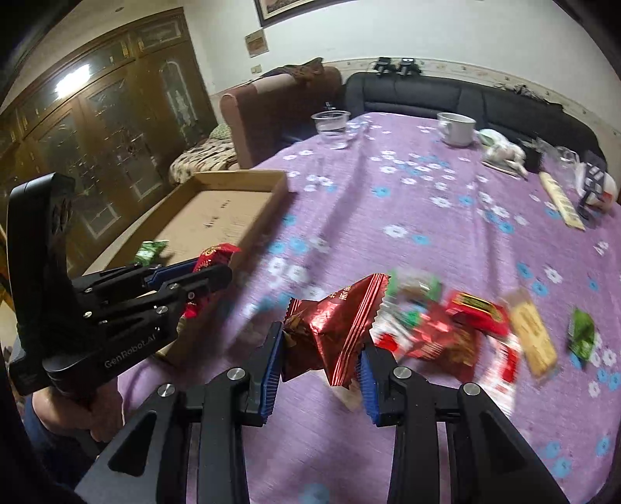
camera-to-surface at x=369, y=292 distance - 9.9 cm
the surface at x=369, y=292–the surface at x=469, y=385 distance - 5.6 cm
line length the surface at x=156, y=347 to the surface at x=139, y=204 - 322.5 cm
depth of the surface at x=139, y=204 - 233.8 cm
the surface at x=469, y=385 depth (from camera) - 6.3 cm
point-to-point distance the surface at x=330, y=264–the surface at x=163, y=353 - 18.3 cm
